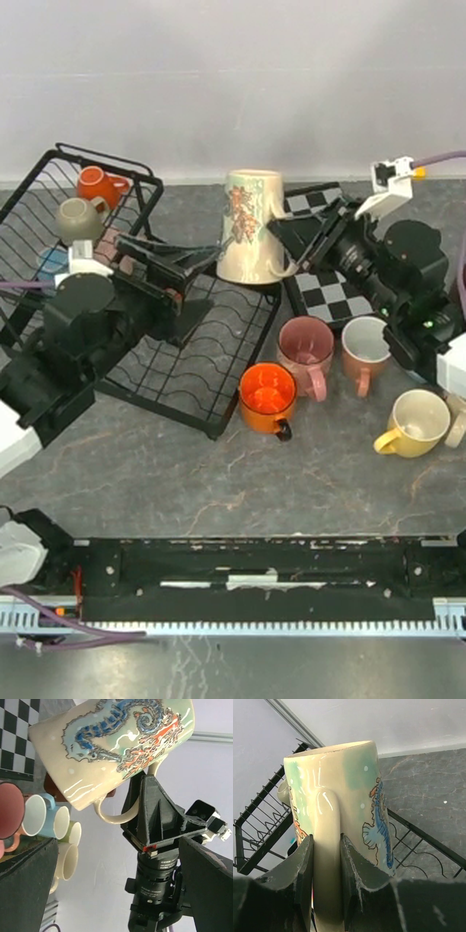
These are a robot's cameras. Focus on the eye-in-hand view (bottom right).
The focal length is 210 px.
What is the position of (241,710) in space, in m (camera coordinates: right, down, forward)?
(-0.349, -0.339, 0.645)

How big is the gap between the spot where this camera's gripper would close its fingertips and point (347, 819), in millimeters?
21

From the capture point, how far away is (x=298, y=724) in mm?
765

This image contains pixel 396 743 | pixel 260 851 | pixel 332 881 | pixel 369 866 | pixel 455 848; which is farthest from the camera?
pixel 396 743

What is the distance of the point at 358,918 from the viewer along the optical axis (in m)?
0.070

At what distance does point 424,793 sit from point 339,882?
442 millimetres

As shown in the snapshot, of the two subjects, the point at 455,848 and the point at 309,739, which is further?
the point at 309,739

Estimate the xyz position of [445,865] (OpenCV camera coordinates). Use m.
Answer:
(0.167, 0.088, 0.384)

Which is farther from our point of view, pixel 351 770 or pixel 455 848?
pixel 455 848

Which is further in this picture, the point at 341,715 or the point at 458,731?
the point at 341,715

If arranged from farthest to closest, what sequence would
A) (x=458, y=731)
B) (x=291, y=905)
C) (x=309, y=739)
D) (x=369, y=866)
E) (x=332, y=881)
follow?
(x=309, y=739), (x=458, y=731), (x=332, y=881), (x=369, y=866), (x=291, y=905)

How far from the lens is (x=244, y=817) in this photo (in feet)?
1.685

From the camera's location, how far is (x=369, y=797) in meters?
0.160

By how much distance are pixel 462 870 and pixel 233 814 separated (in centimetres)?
65.8

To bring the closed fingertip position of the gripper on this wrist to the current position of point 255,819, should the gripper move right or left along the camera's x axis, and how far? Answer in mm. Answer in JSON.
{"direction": "left", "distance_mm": 310}

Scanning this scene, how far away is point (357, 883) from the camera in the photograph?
0.072 metres

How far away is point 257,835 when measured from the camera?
71.0cm

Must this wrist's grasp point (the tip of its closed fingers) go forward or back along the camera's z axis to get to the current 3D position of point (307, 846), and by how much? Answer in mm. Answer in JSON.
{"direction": "back", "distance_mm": 33}

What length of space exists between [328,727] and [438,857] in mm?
564

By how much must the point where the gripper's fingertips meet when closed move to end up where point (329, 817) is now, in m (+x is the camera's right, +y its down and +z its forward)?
(0.003, -0.016, -0.013)

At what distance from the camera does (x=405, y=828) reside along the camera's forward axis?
1.552 feet

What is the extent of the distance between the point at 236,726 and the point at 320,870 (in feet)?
2.290

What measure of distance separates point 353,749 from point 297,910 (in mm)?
107

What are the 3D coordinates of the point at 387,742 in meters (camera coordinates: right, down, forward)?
(0.116, -0.227, 0.661)

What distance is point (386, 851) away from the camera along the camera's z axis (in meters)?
0.191

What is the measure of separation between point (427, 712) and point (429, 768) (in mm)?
132

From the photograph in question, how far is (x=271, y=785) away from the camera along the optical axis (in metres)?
0.513
